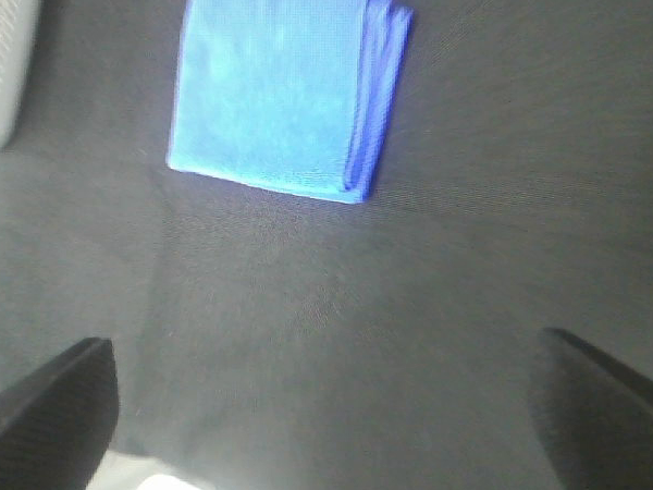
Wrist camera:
the point at x=200, y=46 depth (millimeters) = 411
measured depth of the point at x=472, y=326 (millimeters) = 329
measured depth of the point at x=130, y=265 (millimeters) = 450
camera depth of the point at x=109, y=179 (millimeters) = 458
depth at the point at x=262, y=105 (millimeters) = 385
lens-to-point at x=276, y=269 distance (millimeters) = 388
